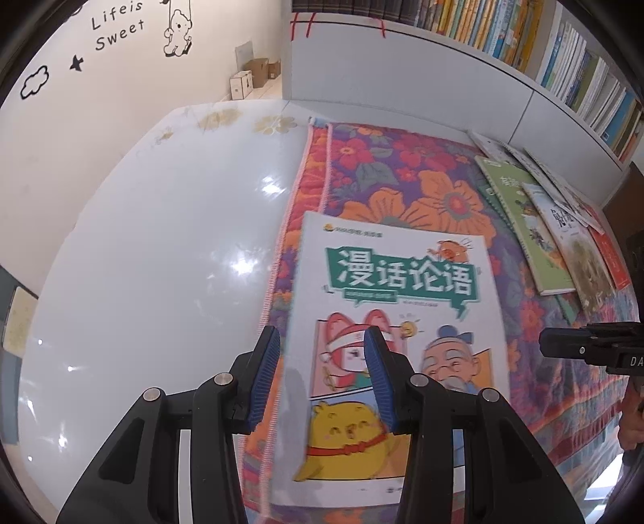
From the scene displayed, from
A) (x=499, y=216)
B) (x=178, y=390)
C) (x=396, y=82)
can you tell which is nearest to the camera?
(x=178, y=390)

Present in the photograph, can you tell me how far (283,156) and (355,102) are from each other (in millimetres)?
231

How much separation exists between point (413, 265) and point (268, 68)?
321.6 cm

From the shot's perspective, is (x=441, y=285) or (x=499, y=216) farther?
(x=499, y=216)

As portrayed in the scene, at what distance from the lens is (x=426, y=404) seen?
6.2 centimetres

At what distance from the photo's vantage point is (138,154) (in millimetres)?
315

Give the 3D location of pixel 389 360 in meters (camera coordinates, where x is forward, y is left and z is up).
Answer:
(0.087, -0.027, -0.035)

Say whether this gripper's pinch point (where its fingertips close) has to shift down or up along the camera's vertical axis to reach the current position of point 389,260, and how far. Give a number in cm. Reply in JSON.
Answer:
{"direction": "up", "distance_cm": 4.1}

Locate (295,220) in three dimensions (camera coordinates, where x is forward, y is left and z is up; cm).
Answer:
(22.7, 2.3, 4.4)

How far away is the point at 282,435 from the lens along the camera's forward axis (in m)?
0.12

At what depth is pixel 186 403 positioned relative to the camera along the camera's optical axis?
65mm

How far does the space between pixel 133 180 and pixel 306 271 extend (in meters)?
0.32

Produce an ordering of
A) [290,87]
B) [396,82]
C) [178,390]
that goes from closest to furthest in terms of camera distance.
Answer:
[178,390] < [396,82] < [290,87]

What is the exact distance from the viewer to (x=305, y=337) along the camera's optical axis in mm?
159

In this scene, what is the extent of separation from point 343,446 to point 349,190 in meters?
0.23

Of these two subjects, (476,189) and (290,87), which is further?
(290,87)

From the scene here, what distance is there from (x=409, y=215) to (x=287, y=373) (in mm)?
184

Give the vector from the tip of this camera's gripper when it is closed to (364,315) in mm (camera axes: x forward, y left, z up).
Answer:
(33, -31, 3)

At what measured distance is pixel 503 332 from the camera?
0.546 ft

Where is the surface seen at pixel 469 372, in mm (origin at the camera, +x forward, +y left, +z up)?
(142, -107, -74)

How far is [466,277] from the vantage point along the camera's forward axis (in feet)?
0.60

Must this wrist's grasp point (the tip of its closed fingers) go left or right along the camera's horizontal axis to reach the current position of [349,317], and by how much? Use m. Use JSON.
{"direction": "right", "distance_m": 0.020}

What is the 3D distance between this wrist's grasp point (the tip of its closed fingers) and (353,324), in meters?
0.04

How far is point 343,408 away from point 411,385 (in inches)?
3.11

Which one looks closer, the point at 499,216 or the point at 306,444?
the point at 306,444

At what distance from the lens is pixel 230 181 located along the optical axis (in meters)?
0.27

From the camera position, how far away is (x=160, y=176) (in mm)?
276
